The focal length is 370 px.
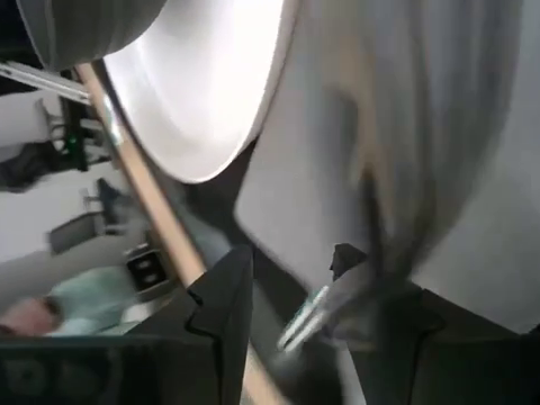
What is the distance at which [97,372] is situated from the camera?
0.034 m

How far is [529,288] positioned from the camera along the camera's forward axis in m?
0.085

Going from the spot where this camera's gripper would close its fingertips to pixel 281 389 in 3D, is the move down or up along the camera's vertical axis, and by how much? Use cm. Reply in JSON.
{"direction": "down", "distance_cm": 10.4}

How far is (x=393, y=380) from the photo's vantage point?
68mm

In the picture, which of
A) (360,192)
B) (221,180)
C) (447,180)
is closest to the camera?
(447,180)

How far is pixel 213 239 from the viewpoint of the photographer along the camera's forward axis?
0.850 feet

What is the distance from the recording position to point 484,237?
9.2 cm

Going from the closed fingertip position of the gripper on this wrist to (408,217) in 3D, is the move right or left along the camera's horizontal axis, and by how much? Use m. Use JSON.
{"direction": "right", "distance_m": 0.032}

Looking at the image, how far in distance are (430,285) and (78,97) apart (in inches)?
23.39

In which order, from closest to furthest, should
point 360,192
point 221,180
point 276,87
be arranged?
point 360,192
point 276,87
point 221,180

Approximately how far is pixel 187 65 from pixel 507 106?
0.188 meters

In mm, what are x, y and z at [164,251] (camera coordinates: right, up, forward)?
(-123, -57, 426)

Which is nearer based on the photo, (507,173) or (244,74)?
(507,173)

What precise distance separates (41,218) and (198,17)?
3.838m

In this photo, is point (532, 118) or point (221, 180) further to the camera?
point (221, 180)

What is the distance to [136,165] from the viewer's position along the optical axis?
1.402 feet

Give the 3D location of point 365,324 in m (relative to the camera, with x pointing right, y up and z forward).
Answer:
(0.021, -0.027, 0.081)

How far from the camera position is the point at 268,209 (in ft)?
0.598

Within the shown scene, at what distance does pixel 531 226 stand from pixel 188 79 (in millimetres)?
201

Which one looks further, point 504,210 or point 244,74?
point 244,74

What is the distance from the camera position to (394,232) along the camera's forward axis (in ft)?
0.383

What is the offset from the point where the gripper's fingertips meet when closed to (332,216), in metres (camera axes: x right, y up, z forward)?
(0.015, 0.012, 0.033)

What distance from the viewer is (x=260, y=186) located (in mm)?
182

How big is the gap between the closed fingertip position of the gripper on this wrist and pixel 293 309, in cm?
9.3

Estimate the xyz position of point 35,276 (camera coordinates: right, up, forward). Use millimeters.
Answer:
(-2220, -697, 3420)

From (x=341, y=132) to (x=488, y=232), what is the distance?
56 mm
